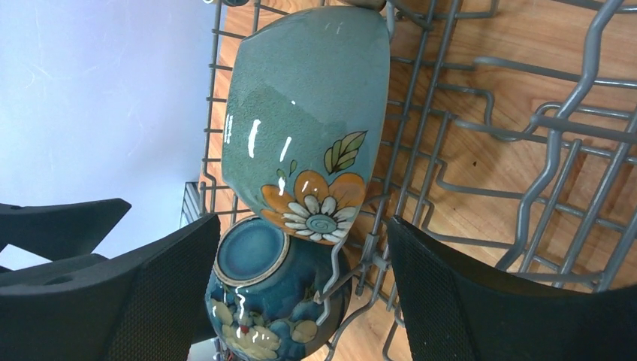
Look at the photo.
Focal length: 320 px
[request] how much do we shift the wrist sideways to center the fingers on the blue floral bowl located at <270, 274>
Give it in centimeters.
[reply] It's 2.4 cm to the left.
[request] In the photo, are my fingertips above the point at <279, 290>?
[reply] Yes.
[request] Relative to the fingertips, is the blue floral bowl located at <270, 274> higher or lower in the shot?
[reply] In the shot, the blue floral bowl located at <270, 274> appears lower than the fingertips.
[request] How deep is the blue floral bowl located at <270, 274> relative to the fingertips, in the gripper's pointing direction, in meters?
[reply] 0.009 m.
